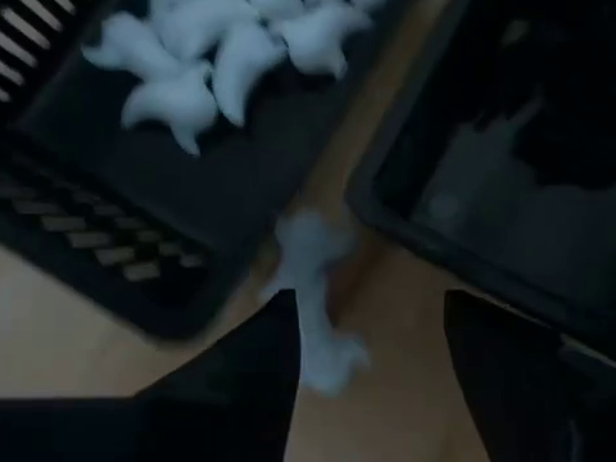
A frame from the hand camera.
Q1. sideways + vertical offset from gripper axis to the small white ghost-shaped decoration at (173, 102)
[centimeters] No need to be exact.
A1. 6 centimeters left and 5 centimeters up.

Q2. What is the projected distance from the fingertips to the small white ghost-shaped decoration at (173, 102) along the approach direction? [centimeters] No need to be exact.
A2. 4 centimeters.

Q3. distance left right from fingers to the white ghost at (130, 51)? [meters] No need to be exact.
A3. 0.08 meters left.

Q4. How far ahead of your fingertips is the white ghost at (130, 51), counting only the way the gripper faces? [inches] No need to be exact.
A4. 2 inches.

